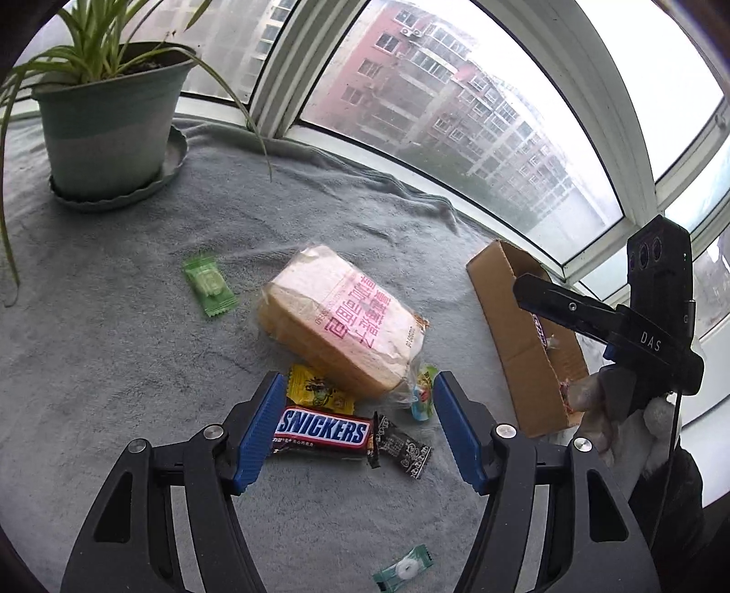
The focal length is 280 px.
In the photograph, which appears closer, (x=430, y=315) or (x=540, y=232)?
(x=430, y=315)

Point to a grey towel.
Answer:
(114, 329)

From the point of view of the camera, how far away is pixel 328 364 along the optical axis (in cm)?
16.5

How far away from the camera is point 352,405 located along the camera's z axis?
0.18 meters

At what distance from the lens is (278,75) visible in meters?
0.22

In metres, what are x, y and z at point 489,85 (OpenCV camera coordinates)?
(0.185, -0.309, 0.278)

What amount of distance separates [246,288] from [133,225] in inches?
4.31

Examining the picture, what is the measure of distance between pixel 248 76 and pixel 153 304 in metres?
0.30

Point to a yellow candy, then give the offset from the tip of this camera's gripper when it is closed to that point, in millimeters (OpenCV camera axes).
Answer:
(320,390), offset (-25, 20, 37)

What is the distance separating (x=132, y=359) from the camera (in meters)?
0.12

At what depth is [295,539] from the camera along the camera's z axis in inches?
4.54

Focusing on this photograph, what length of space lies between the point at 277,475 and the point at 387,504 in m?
0.08

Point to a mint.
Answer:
(404, 570)

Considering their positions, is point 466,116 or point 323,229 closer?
point 323,229

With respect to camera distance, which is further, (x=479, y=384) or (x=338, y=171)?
(x=338, y=171)

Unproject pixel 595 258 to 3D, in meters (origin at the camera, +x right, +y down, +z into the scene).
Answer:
(0.693, -0.132, 0.604)

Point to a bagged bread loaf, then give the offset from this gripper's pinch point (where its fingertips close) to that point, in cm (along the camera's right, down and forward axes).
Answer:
[342, 319], offset (-1.0, -2.5, 3.5)

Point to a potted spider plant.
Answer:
(107, 114)

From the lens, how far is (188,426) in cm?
12.3

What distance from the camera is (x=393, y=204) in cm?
35.0

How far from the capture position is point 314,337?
0.16m

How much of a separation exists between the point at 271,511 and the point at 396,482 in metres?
0.09

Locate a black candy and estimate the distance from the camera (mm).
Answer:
(404, 445), 175 mm
